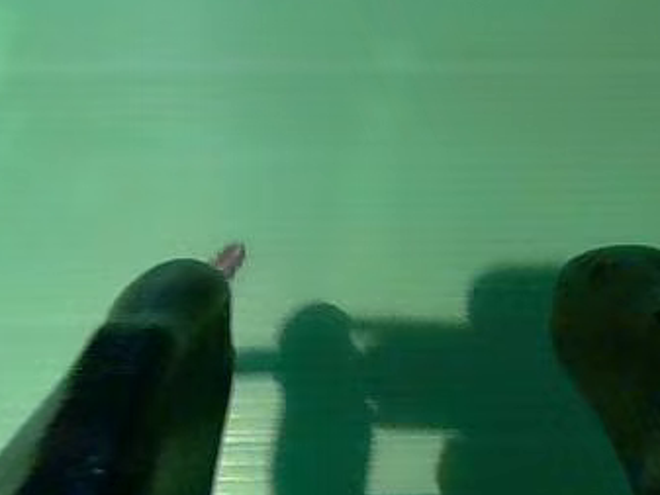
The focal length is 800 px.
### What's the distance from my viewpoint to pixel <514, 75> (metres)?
Around 0.173 metres

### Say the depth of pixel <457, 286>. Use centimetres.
Around 15.7 centimetres

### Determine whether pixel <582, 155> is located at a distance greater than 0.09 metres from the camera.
Yes

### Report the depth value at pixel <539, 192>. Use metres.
Around 0.163 metres

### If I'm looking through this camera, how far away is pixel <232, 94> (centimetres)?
Around 17.3 centimetres

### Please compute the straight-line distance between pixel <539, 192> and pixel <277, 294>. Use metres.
Around 0.058 metres

